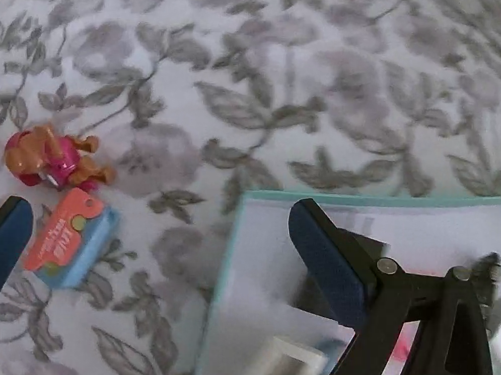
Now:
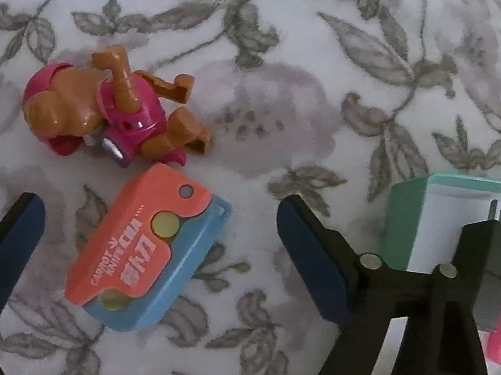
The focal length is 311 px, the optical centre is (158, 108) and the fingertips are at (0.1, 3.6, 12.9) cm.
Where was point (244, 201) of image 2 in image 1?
[133, 212]
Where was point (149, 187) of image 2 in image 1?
[69, 201]
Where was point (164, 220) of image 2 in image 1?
[78, 220]
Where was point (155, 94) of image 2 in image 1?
[74, 148]
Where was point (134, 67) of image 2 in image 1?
[68, 132]
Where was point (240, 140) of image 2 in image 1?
[132, 174]
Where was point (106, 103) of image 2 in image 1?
[47, 154]
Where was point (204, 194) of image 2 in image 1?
[99, 204]
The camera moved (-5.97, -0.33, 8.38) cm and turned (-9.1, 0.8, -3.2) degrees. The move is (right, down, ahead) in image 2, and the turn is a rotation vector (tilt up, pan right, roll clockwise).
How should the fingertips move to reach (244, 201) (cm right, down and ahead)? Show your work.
Same point in image 1: (133, 212)
Lens distortion: small
Corrected for the turn = (133, 212) rotated by (9.1, -0.8, 3.2) degrees = (125, 158)
Parallax in x = 125 − 244 = -119 px
Pixels from centre = 125 − 158 = -33 px
Depth = (focal length × move right − pixels from centre × move ahead) ÷ parallax = (311 × (-5.97) − (-33) × 8.38) ÷ (-119) = (-1856.67 − (-276.54)) ÷ (-119) = -1580.13 ÷ (-119) = 13.3 cm
Right of the camera ≈ 3.9 cm
Down from the camera ≈ 4.2 cm
From the fingertips = (right, down, depth) − fingertips = (3.9, 4.2, 13.3) − (0.1, 3.6, 12.9) = (3.8, 0.6, 0.4) cm
Between the fingers? maybe
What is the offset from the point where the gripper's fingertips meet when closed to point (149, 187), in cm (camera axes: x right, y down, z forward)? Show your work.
Same point in image 1: (69, 201)
Lens distortion: too large to triangulate
Estimated depth ≈ 11.4 cm
Right of the camera = (x − centre x) × depth ÷ focal length = (149 − 158) × 11.4 ÷ 311 = -0.3 cm
Down from the camera = (y − centre y) × depth ÷ focal length = (187 − 108) × 11.4 ÷ 311 = 2.9 cm
From the fingertips = (right, down, depth) − fingertips = (-0.3, 2.9, 11.4) − (0.1, 3.6, 12.9) = (-0.4, -0.7, -1.5) cm
Between the fingers? maybe
